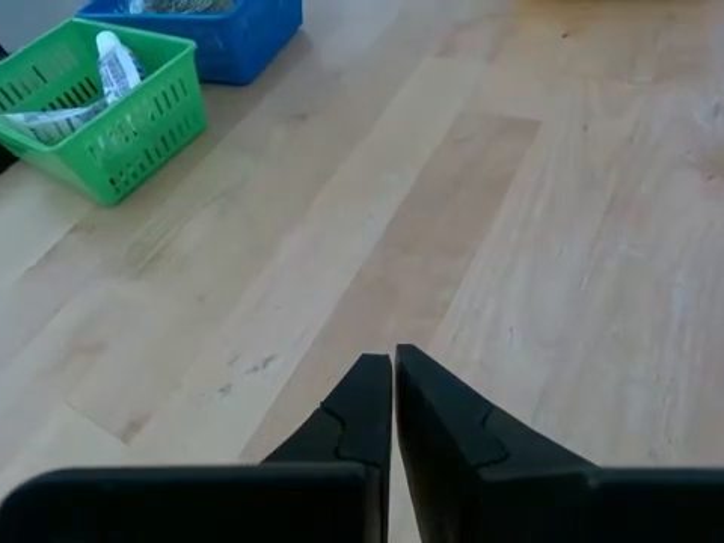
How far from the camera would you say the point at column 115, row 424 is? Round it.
The depth is 21cm.
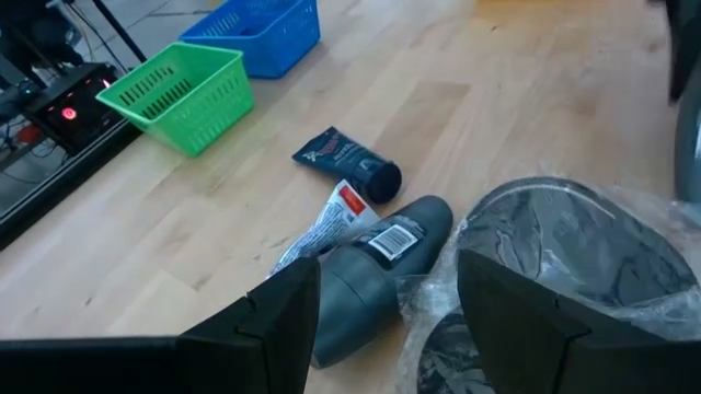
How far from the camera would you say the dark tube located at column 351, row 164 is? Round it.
The depth is 24cm.
